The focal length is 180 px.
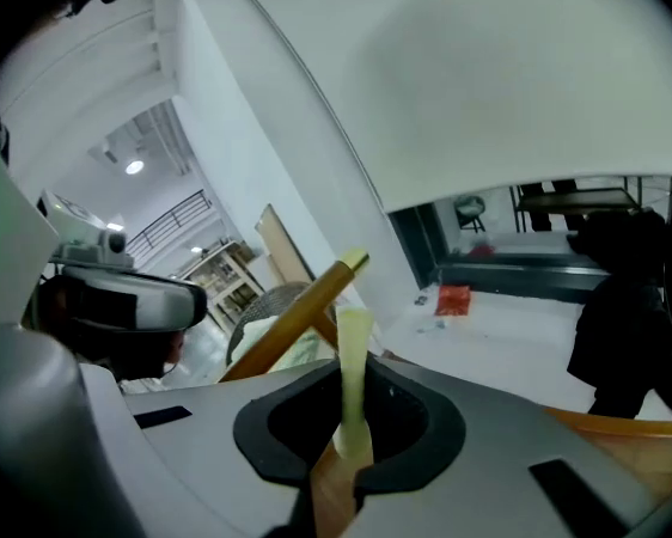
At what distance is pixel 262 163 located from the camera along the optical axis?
511mm

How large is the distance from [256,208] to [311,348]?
2.567 ft

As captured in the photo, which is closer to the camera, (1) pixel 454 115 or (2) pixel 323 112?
(1) pixel 454 115

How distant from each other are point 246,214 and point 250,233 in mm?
426

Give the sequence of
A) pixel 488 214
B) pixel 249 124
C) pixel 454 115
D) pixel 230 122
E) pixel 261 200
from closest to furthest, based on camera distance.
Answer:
pixel 454 115
pixel 249 124
pixel 230 122
pixel 261 200
pixel 488 214

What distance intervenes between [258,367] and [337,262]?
0.394ft

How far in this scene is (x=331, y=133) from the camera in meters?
0.449

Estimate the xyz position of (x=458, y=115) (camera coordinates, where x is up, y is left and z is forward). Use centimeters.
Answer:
(28.1, -21.4, 22.4)

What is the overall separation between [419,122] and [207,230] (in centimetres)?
657.7

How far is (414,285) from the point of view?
657 millimetres

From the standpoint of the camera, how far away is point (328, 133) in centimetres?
44.5

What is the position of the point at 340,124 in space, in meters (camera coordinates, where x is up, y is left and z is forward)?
(0.418, -0.005, 0.445)

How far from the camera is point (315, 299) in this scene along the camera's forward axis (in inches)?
6.40

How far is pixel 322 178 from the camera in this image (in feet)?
1.490

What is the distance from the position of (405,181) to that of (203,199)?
6673mm

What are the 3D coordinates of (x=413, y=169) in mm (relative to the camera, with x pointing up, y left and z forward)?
(238, -179, 373)

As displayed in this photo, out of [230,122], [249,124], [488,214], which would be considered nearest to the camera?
[249,124]

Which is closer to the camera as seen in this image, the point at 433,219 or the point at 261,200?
the point at 433,219

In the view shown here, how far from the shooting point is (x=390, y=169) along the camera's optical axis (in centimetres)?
42.4

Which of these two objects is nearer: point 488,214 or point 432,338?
point 432,338

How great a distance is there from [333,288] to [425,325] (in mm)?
490

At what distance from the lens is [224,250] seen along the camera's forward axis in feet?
4.616

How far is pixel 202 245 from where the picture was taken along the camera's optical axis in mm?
5157
